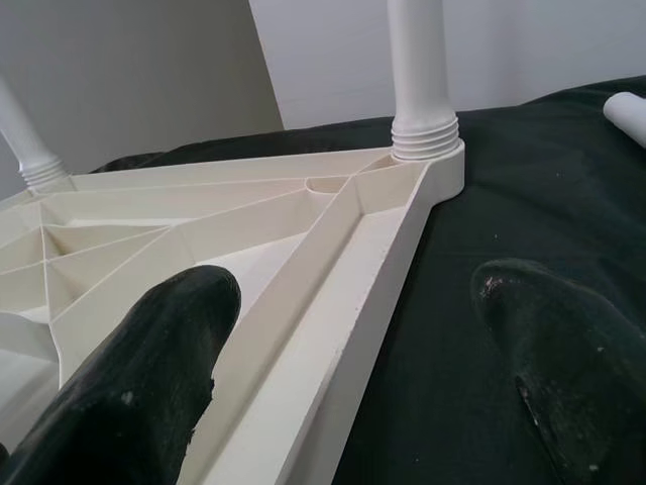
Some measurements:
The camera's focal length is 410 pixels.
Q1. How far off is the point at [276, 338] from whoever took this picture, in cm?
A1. Maybe 17.2 centimetres.

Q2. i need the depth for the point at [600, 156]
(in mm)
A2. About 269 millimetres.

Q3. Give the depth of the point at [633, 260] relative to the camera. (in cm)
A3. Maybe 17.3 centimetres.

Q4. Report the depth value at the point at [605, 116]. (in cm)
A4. Approximately 33.5 centimetres.

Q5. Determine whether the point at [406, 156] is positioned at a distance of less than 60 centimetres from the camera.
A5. yes

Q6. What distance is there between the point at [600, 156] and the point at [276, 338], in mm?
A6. About 245 millimetres apart.

